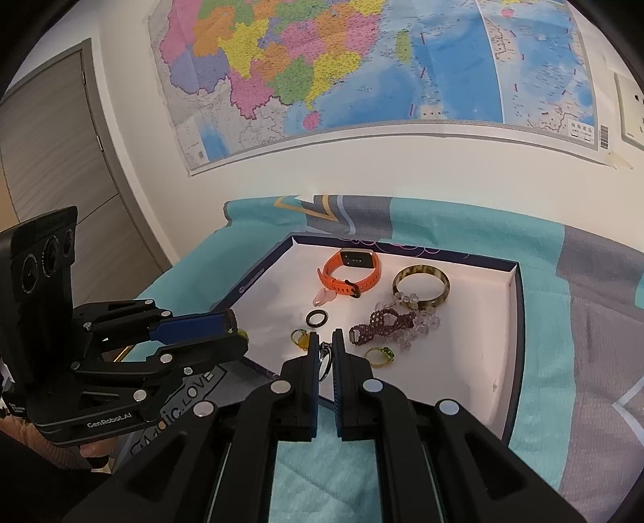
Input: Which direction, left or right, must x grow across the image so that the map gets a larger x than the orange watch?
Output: left
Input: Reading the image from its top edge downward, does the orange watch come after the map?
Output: yes
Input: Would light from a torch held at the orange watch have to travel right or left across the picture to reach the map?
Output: left
